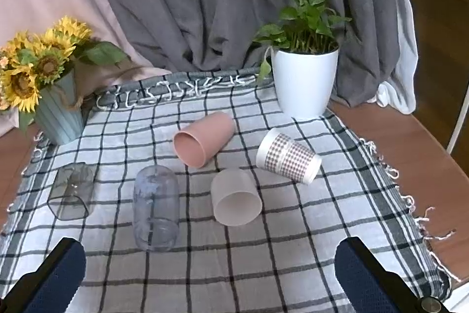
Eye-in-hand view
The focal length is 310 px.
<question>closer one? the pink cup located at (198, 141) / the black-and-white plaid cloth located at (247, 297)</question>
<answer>black-and-white plaid cloth</answer>
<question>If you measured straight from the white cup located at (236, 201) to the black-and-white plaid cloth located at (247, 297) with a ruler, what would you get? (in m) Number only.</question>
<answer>0.131</answer>
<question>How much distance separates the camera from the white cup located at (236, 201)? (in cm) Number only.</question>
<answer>41.3</answer>
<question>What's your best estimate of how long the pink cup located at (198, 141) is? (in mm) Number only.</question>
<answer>119</answer>
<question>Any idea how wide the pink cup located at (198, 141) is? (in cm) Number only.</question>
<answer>6.6</answer>
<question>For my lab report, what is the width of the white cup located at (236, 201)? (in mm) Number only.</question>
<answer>63</answer>
